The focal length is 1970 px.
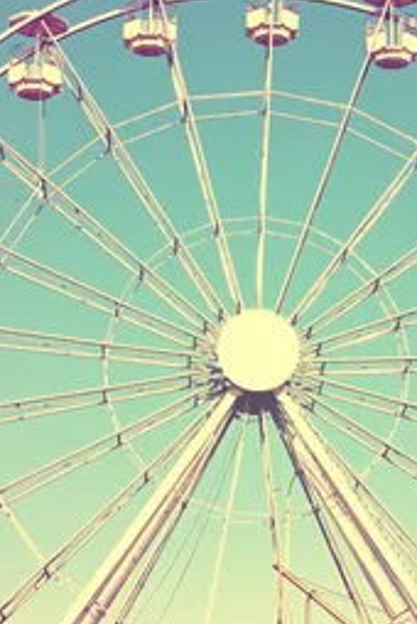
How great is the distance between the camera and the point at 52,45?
40.2m

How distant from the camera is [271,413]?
38412 millimetres

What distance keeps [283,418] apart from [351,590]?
354 cm

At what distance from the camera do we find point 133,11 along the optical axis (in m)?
40.3

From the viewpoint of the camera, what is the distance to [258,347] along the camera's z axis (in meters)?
38.1

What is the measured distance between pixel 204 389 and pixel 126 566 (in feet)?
12.7

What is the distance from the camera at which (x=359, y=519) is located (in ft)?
120

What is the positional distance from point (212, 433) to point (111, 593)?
11.7ft

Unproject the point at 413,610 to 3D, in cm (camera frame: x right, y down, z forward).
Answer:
(373, 540, 3616)

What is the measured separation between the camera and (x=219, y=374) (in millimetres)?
38097

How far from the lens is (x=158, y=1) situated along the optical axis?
4012 centimetres

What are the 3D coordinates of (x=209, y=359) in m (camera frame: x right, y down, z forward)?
(0.03, 0.92, 38.33)

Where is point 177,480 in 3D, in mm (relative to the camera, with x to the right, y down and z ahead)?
(-570, 3130, 37126)

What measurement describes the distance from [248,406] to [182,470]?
1.98 metres

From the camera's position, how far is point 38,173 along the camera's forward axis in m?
39.2

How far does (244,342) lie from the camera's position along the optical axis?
3817 cm
